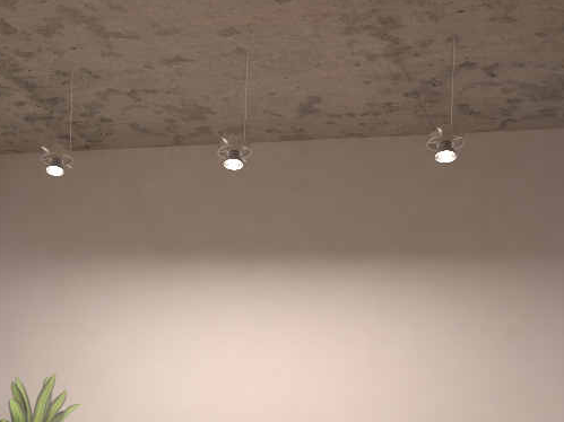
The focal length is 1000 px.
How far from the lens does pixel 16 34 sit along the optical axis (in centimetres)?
411

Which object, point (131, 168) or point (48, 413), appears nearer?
point (48, 413)

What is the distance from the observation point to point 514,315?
13.9ft

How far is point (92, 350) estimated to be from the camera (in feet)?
15.9

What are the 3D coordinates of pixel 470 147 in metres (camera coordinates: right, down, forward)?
(0.83, -0.28, 4.55)

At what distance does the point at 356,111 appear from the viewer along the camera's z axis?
4480 millimetres

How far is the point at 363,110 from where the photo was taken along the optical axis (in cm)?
446

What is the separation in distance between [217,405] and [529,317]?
144 cm

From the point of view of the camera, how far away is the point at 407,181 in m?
4.59

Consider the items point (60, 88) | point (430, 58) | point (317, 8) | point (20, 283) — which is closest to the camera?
point (317, 8)

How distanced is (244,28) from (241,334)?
146 centimetres

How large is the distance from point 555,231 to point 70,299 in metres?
2.36

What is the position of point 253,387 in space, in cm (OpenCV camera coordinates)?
(-13, 81, 450)

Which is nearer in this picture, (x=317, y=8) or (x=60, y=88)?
(x=317, y=8)

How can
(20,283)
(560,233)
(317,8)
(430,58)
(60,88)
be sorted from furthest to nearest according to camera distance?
(20,283) > (60,88) > (560,233) > (430,58) > (317,8)

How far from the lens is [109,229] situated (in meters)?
5.06

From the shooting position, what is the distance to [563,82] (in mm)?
4042

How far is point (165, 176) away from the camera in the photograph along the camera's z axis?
5.05 meters

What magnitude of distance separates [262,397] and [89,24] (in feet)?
5.84

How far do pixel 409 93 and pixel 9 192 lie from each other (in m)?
2.31

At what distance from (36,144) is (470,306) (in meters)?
2.44

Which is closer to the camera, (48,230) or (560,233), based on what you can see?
(560,233)

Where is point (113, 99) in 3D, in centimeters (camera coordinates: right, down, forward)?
(-77, -51, 463)
